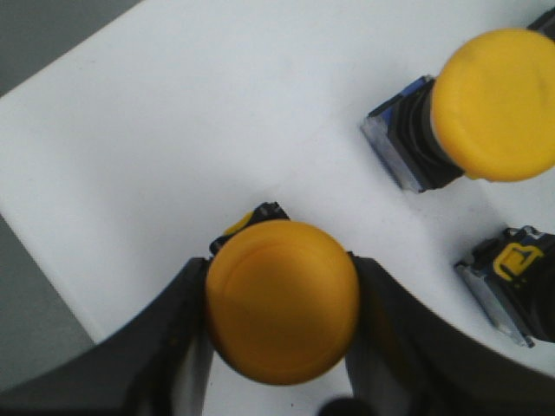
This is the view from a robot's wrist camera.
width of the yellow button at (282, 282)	37 mm
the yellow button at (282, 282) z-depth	102 mm
